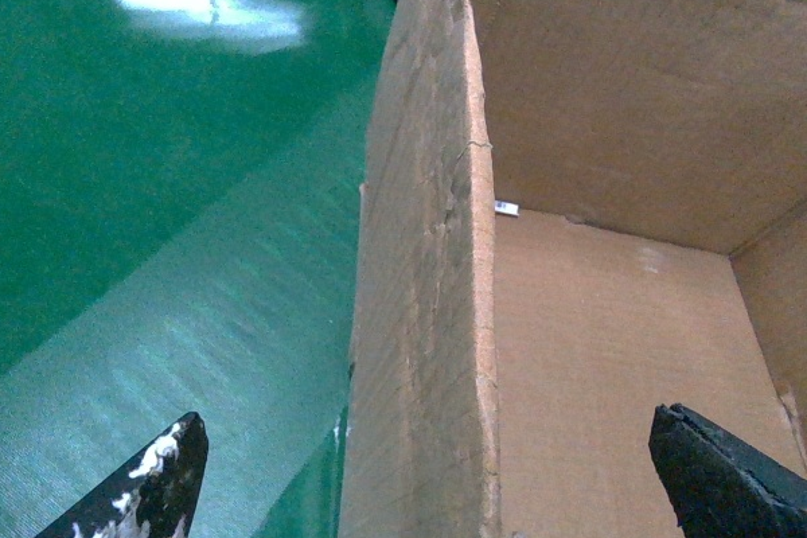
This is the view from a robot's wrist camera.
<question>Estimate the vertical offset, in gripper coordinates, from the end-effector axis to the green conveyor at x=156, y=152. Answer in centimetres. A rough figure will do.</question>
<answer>Shift 3cm down.</answer>
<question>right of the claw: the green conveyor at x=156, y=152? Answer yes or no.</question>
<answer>No.</answer>
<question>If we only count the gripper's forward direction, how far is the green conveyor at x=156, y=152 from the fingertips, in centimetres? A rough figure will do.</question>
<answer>30cm or so.</answer>
